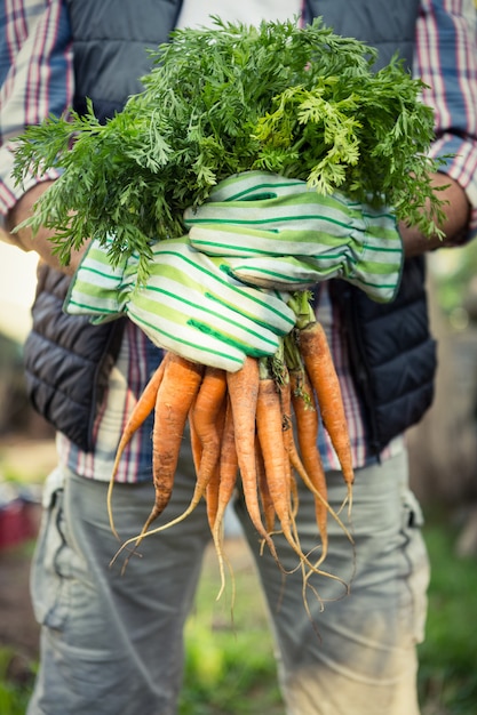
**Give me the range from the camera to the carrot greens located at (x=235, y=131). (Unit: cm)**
109.4 cm.

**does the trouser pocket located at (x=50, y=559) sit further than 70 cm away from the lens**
Yes.

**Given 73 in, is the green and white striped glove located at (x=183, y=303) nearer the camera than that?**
Yes.

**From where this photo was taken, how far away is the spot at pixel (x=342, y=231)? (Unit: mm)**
1140 mm.

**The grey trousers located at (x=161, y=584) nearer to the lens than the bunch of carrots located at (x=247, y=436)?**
No.

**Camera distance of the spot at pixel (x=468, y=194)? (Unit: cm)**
130.3 cm.

